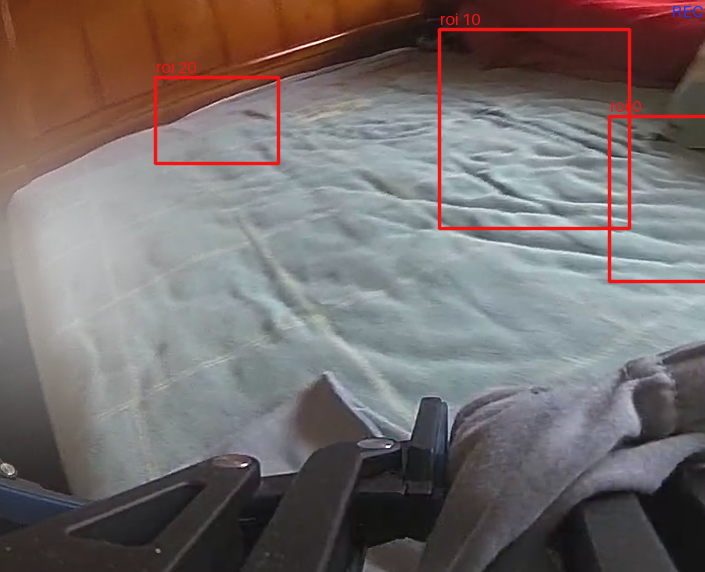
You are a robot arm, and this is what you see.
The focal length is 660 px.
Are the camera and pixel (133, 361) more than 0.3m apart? yes
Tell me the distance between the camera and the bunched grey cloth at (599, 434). 0.089m
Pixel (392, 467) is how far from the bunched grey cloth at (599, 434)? 0.032m
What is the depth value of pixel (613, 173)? 0.614m
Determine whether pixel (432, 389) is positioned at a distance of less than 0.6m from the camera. yes
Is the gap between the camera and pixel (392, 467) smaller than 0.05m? no
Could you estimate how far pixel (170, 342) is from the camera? 0.493m
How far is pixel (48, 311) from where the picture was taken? 0.609m
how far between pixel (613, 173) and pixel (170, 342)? 0.442m
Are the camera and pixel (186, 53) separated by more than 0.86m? yes
